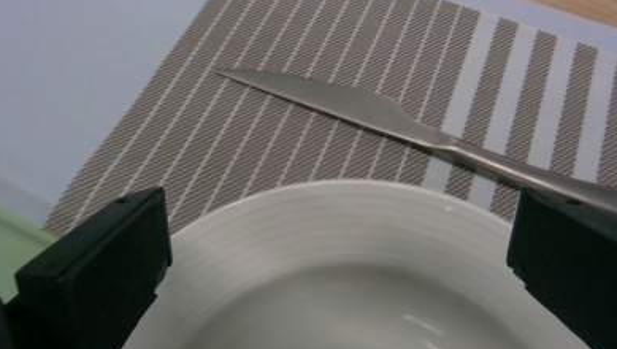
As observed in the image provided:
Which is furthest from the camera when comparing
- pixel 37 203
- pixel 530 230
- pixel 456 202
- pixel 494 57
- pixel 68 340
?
pixel 494 57

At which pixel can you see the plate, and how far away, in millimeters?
[343, 291], 132 millimeters

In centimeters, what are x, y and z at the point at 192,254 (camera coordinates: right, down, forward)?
(-4.1, 2.8, 12.0)

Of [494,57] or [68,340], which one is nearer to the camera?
[68,340]

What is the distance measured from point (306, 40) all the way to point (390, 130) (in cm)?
7.3

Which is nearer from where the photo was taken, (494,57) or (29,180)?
(29,180)

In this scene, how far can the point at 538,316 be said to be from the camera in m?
0.120

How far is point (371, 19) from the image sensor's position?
206mm

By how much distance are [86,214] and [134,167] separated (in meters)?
0.030

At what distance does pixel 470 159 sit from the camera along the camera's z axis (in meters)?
0.174

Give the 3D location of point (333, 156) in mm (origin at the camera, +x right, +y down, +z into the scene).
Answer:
(13, -9, 173)

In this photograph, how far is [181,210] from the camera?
0.525 feet

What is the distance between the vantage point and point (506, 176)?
0.563 feet

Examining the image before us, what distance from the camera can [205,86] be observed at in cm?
18.4

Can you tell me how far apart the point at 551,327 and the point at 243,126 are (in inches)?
6.01

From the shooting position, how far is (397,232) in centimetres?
12.7

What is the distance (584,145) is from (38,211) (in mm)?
271

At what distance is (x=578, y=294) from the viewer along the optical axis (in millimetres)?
72

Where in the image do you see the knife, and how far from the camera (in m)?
[383, 118], 0.181 m
